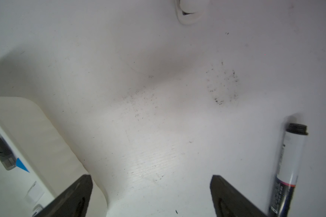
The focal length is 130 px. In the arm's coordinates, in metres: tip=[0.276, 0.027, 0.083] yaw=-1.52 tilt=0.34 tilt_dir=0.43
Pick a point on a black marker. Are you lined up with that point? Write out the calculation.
Black marker: pixel (287, 170)
Spot straight below the gripper: (155, 141)
Error right in the image ≈ 0.153 m
Error up in the image ≈ -0.019 m
Image right, in the arm's axes = (cos(yaw), sin(yaw)) = (cos(-1.52), sin(-1.52)) = (0.051, -0.999)
Image up, in the arm's axes = (-sin(yaw), cos(yaw)) = (0.999, 0.051)
Move = error right * image right + error up * image up = 0.153 * (0.051, -0.999) + (-0.019) * (0.999, 0.051) = (-0.011, -0.154) m
New position = tip + move = (0.276, 0.027) + (-0.011, -0.154) = (0.265, -0.127) m
Distance to move = sqrt((-0.011)^2 + (-0.154)^2) = 0.154 m
Lined up (within 0.02 m)? 0.154 >= 0.02, so no
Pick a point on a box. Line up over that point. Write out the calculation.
Box: pixel (26, 123)
Spot straight below the gripper: (155, 141)
Error right in the image ≈ -0.149 m
Error up in the image ≈ 0.028 m
Image right, in the arm's axes = (cos(yaw), sin(yaw)) = (cos(-1.52), sin(-1.52)) = (0.051, -0.999)
Image up, in the arm's axes = (-sin(yaw), cos(yaw)) = (0.999, 0.051)
Move = error right * image right + error up * image up = -0.149 * (0.051, -0.999) + 0.028 * (0.999, 0.051) = (0.020, 0.150) m
New position = tip + move = (0.276, 0.027) + (0.020, 0.150) = (0.296, 0.177) m
Distance to move = sqrt(0.020^2 + 0.150^2) = 0.151 m
Lined up before the move (within 0.02 m)? 0.151 >= 0.02, so no
